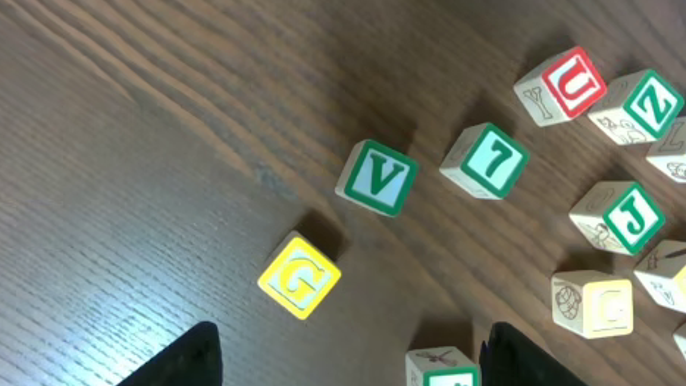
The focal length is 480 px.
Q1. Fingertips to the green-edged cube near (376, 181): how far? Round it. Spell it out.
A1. fourteen centimetres

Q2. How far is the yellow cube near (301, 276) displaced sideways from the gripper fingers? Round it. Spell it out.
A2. two centimetres left

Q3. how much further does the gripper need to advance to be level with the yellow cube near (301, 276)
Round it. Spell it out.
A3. eleven centimetres

